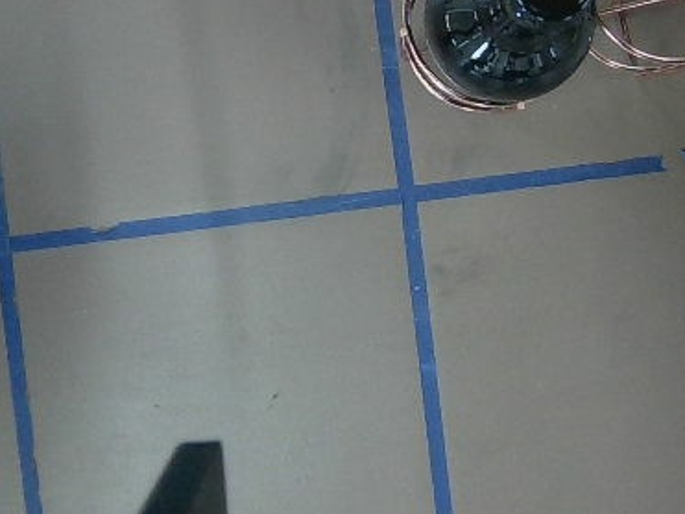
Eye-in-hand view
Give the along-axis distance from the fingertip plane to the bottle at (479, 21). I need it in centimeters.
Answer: Something like 18.0 cm.
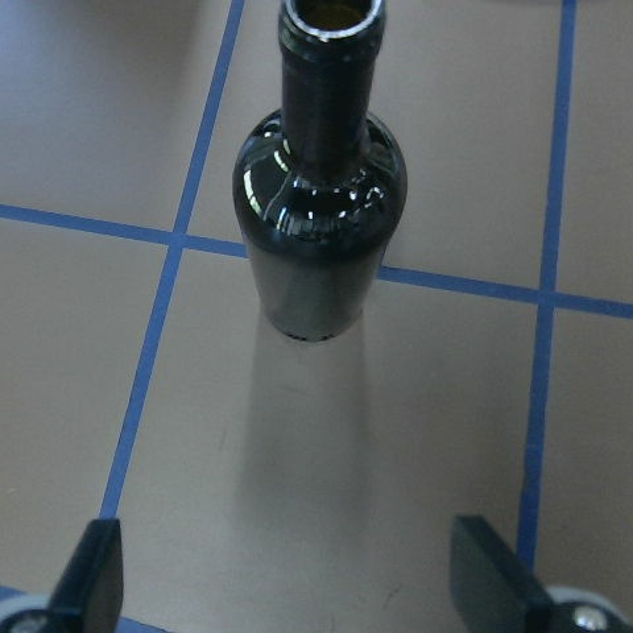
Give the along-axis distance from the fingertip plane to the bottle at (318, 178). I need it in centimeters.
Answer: Something like 7.4 cm.
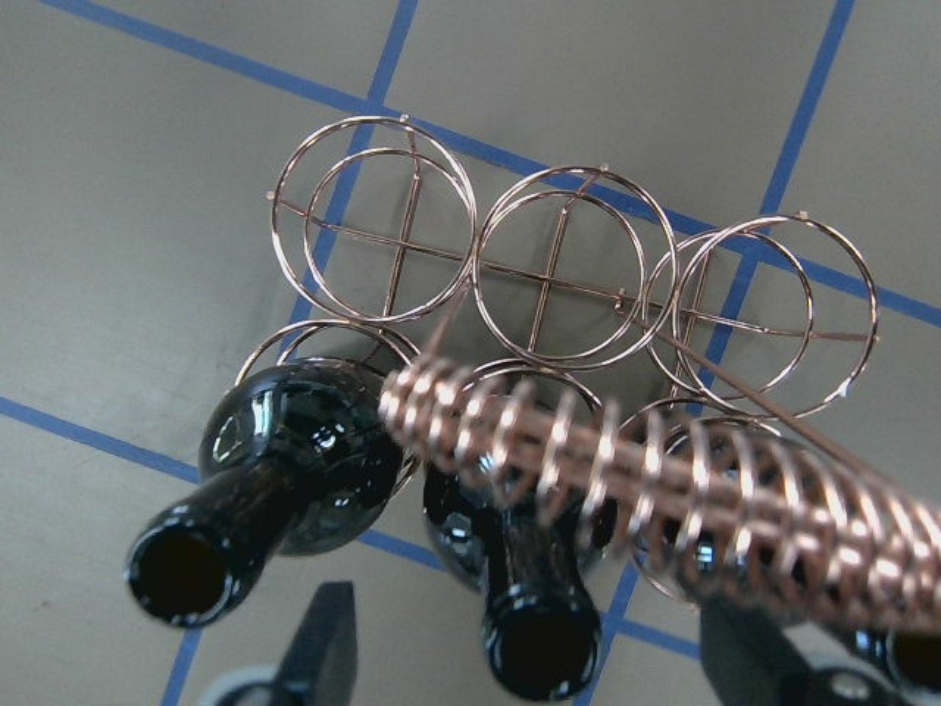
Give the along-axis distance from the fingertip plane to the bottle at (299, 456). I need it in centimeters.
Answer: Something like 5.3 cm.
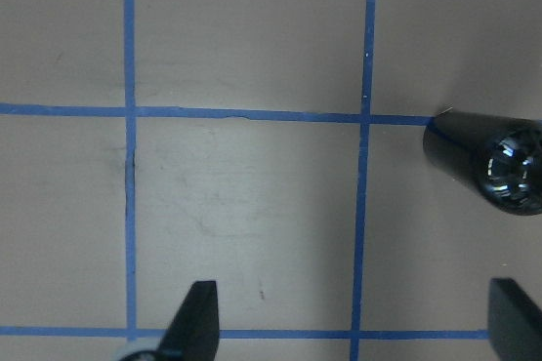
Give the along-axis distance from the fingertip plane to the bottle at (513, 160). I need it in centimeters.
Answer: Something like 16.1 cm.
